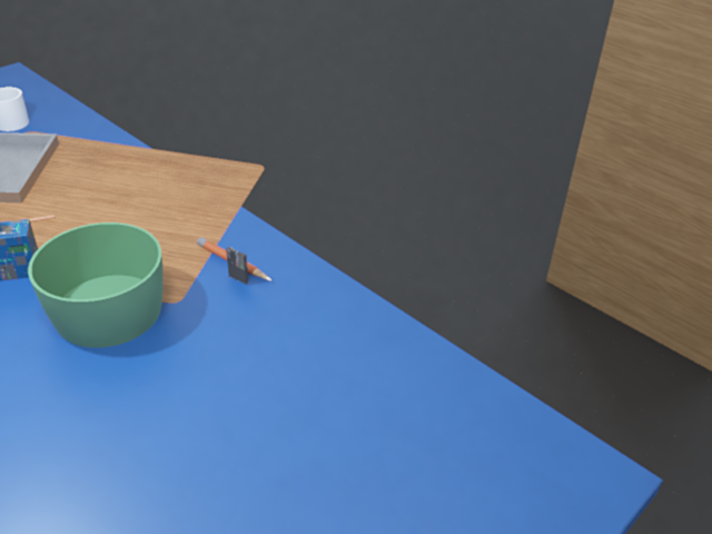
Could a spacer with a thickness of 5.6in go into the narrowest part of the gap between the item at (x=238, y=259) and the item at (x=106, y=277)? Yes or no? No.
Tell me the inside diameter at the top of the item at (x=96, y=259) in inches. About 6.3in.
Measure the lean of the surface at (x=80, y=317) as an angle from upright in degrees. About 5°.
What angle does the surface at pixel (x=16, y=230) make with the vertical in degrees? About 89°.
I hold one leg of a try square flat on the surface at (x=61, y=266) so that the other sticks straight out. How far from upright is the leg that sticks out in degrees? About 82°.
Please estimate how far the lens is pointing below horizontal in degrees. About 39°.
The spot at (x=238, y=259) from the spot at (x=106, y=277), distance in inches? About 7.7in.
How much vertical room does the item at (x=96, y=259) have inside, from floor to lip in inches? About 3.3in.
